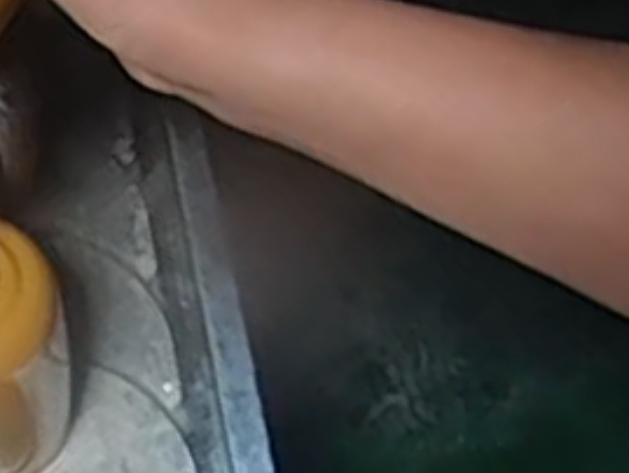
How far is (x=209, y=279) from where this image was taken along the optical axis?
0.747m

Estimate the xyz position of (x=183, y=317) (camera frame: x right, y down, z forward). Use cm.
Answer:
(-7.2, 4.4, 74.1)

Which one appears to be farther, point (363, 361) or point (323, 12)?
point (363, 361)

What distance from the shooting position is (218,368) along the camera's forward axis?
0.718m

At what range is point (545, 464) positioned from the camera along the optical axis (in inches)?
55.90

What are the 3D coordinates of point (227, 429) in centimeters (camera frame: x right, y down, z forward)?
(-4.5, 9.9, 70.2)

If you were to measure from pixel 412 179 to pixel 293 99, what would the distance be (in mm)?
43

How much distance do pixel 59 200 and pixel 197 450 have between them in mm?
166

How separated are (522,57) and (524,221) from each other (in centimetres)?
4.7

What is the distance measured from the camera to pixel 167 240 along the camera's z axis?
30.24 inches

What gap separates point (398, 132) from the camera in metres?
0.388

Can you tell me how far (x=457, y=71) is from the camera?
38.2cm

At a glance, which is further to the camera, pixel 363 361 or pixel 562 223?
pixel 363 361

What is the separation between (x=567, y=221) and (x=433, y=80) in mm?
55

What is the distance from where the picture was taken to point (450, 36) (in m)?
0.381

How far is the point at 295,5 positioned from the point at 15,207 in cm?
37.9

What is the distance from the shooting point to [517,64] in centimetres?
38.3

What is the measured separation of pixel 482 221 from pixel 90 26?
12.8 centimetres

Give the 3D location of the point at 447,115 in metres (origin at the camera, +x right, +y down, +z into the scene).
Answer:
(0.038, -0.034, 0.384)

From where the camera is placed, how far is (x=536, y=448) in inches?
56.00
